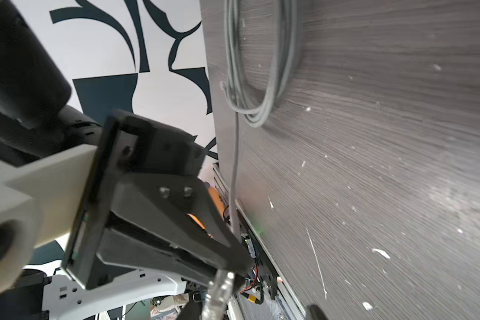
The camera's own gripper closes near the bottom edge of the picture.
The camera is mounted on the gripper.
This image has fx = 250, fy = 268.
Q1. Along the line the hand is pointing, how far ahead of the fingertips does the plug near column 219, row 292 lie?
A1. Looks like 2.0 centimeters.

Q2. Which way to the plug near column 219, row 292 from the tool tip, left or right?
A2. Left, judging by the image.

